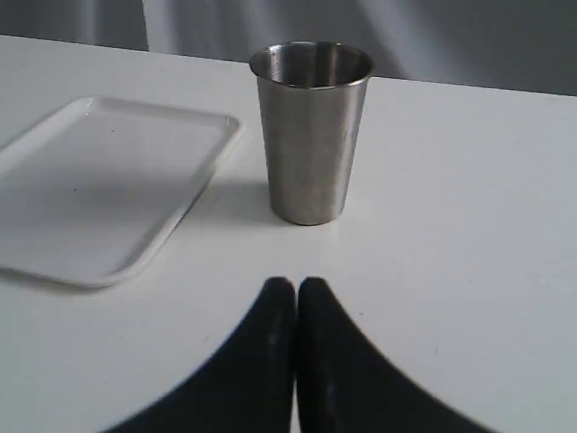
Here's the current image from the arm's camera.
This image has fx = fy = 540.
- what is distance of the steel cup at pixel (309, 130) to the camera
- 36.8 centimeters
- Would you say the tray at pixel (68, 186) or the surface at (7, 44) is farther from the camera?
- the surface at (7, 44)
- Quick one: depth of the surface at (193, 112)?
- 57.3 centimeters
